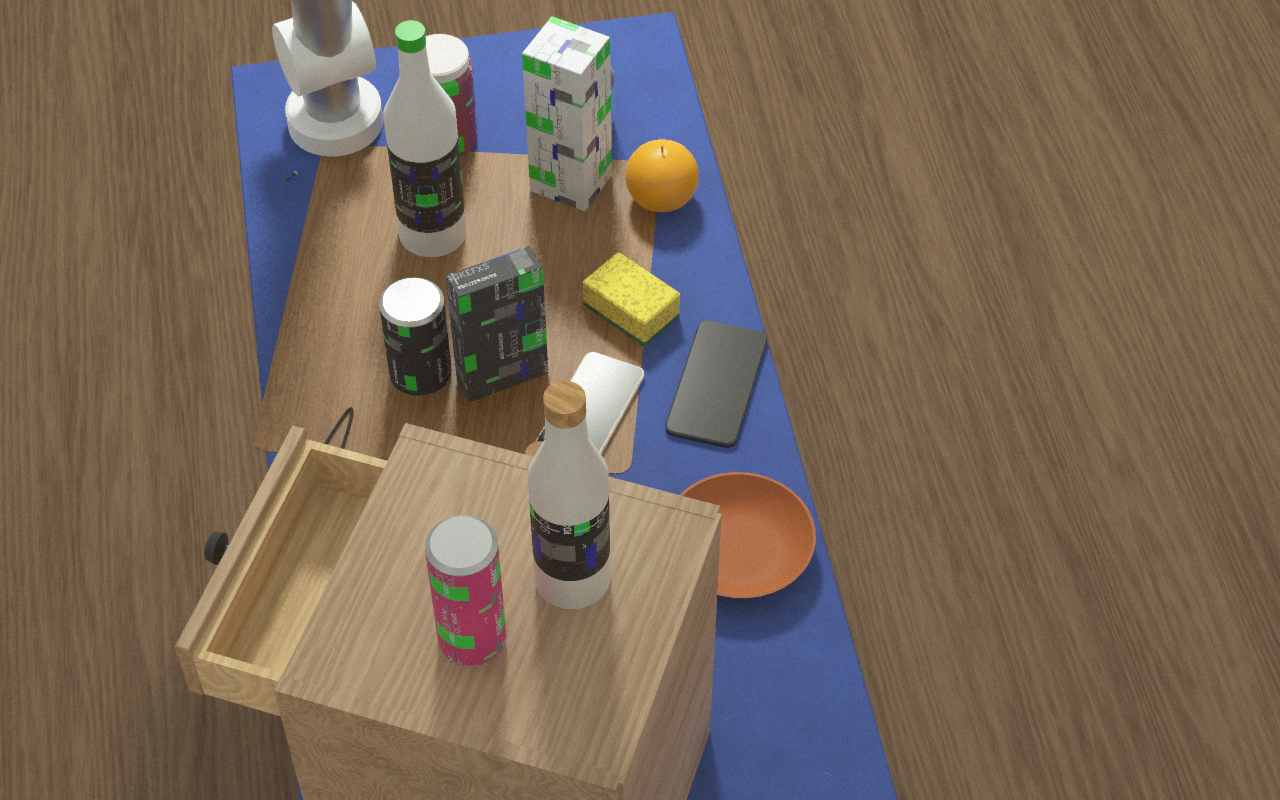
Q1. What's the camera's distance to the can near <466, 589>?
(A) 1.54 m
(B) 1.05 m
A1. (A) 1.54 m

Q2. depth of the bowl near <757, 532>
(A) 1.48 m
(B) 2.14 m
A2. (B) 2.14 m

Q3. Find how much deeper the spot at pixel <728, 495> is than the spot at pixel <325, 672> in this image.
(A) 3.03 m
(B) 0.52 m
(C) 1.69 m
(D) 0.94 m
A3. (B) 0.52 m

